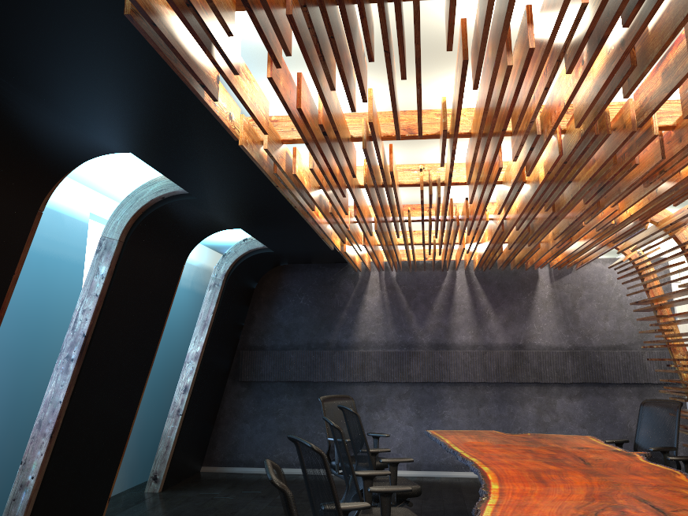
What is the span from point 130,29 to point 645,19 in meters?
2.15

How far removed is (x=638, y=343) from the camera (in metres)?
10.3

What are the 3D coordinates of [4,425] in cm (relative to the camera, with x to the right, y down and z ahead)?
(-312, 152, 660)

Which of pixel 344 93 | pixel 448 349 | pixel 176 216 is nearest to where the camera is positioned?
pixel 344 93

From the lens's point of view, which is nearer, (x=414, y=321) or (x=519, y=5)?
(x=519, y=5)

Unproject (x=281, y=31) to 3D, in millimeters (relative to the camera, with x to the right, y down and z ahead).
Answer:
(-253, -913, 2708)

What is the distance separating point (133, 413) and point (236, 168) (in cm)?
358

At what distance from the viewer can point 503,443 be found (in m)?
7.19

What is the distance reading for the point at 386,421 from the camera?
34.7ft

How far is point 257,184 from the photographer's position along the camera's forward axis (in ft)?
18.8

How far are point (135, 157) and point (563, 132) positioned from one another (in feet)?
13.8

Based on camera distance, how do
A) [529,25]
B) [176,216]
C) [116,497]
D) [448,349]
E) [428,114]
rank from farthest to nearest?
[448,349], [116,497], [176,216], [428,114], [529,25]

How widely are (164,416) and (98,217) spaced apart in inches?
140

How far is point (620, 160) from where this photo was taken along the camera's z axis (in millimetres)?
4756

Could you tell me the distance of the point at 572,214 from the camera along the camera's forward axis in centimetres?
673

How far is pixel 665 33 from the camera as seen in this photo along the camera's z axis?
2.79 meters

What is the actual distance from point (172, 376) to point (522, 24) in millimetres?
9074

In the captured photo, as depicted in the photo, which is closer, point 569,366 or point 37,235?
point 37,235

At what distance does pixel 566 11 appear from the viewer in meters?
2.53

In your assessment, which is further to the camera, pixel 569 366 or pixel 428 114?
pixel 569 366

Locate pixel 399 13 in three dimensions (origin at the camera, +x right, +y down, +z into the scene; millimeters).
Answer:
(212, -921, 2522)

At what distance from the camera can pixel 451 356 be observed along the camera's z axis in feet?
34.6

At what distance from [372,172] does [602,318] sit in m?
6.71
